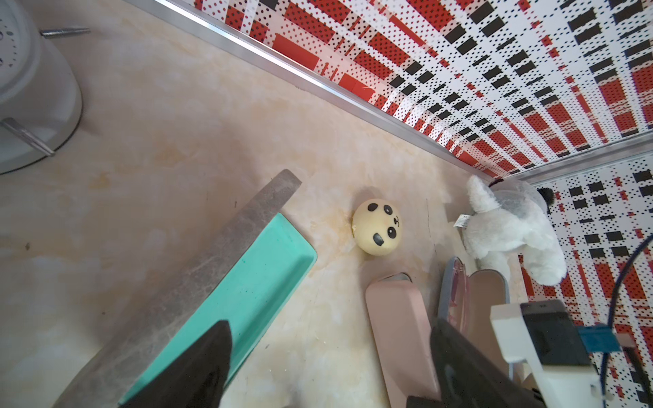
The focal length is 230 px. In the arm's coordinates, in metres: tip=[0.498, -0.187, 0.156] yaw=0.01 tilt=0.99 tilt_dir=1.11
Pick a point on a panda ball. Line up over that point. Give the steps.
Panda ball: pixel (378, 226)
Where the gripper would land: (241, 313)
Gap right in the picture ≈ 0.136 m
Gap up in the picture ≈ 0.085 m
Picture right, in the arm's axes = (cos(yaw), sin(yaw)) = (cos(0.01), sin(0.01)) = (1.000, 0.010)
Picture up, in the arm's axes = (-sin(yaw), cos(yaw)) = (-0.010, 1.000)
Move = gap right · picture right + gap up · picture up = 0.136 · (1.000, 0.010) + 0.085 · (-0.010, 1.000) = (0.135, 0.086) m
Goal = tip + move = (0.498, -0.187) + (0.135, 0.086) = (0.633, -0.101) m
Length of the move = √(0.135² + 0.086²) = 0.160 m
Lined up before the move (within 0.02 m)? 0.160 ≥ 0.02, so no
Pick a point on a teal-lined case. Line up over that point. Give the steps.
Teal-lined case: pixel (247, 283)
Where the gripper would land: (241, 313)
Gap right in the picture ≈ 0.002 m
Gap up in the picture ≈ 0.024 m
Picture right, in the arm's axes = (cos(yaw), sin(yaw)) = (cos(0.01), sin(0.01)) = (1.000, 0.010)
Picture up, in the arm's axes = (-sin(yaw), cos(yaw)) = (-0.010, 1.000)
Move = gap right · picture right + gap up · picture up = 0.002 · (1.000, 0.010) + 0.024 · (-0.010, 1.000) = (0.002, 0.024) m
Goal = tip + move = (0.498, -0.187) + (0.002, 0.024) = (0.500, -0.163) m
Length of the move = √(0.002² + 0.024²) = 0.024 m
Lined up before the move (within 0.02 m)? 0.024 ≥ 0.02, so no
